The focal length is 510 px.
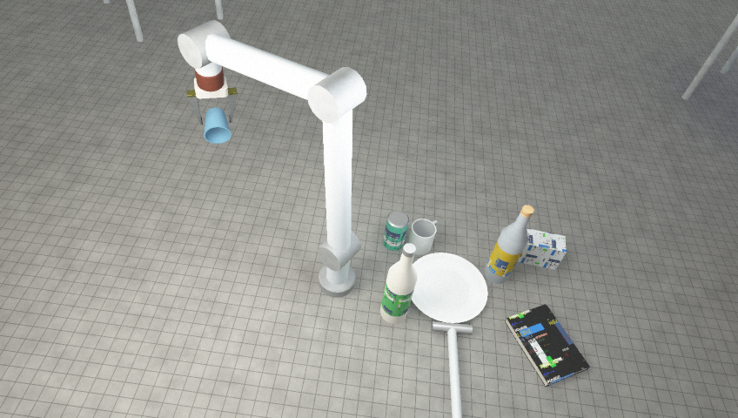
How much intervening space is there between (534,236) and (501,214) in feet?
0.63

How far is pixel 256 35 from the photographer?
230.9 cm

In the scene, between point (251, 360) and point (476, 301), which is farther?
point (476, 301)

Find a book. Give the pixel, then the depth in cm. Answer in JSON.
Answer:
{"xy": [546, 345], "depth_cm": 139.1}

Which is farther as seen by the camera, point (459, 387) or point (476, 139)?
point (476, 139)

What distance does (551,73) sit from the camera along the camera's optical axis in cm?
232.6

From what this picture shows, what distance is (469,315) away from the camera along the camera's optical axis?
1.44 meters

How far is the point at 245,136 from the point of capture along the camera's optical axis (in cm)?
186.0

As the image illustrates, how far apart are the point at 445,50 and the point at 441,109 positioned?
0.45m

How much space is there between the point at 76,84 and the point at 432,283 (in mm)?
1561

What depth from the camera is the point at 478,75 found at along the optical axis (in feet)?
7.42

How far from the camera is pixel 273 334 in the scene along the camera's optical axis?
1358 millimetres

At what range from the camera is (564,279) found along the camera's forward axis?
156.6cm

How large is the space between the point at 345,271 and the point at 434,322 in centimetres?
28.4

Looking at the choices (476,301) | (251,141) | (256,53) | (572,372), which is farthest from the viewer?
(251,141)

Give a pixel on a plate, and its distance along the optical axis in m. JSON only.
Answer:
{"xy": [448, 287], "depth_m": 1.503}

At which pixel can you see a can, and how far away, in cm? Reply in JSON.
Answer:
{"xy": [395, 230], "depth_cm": 149.9}

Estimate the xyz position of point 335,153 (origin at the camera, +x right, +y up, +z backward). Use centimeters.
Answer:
(-7.1, 11.8, -108.2)

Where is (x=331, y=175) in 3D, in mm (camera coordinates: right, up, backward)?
(-84, 75, -1132)

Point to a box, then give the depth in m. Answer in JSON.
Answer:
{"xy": [543, 249], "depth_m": 1.529}

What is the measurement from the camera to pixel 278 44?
2275 millimetres
